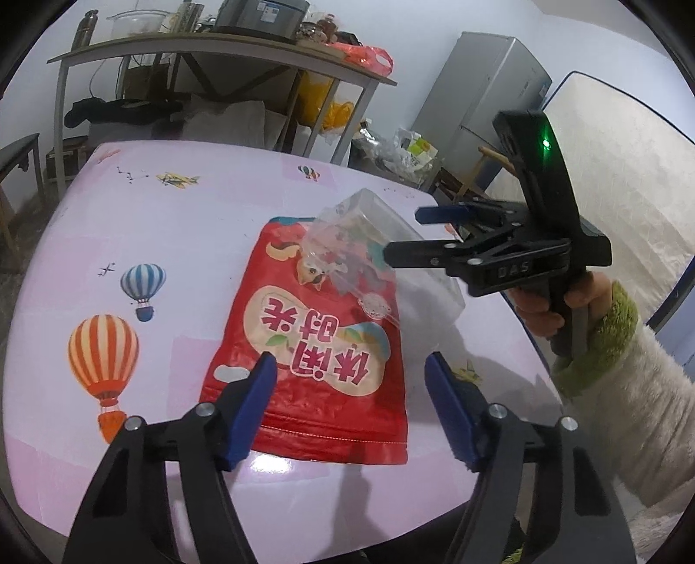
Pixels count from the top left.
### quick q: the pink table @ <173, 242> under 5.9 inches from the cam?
No

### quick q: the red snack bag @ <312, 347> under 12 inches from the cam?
Yes

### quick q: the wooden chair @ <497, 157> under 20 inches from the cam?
No

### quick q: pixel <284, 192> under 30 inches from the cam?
Yes

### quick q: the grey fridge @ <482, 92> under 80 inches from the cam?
Yes

